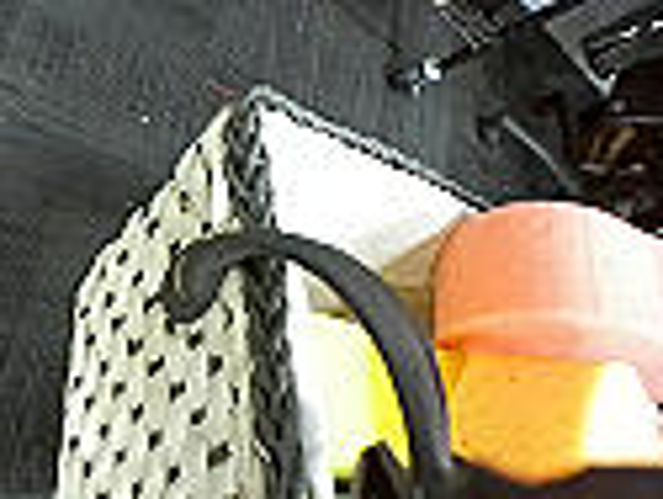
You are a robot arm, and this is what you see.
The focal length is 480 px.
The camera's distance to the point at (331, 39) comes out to 93.2 centimetres.
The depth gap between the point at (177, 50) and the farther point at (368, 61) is 30.7 centimetres.
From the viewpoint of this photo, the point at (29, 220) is 53.0 centimetres away.
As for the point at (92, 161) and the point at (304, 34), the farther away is the point at (304, 34).
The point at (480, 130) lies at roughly 124.8 centimetres from the camera.
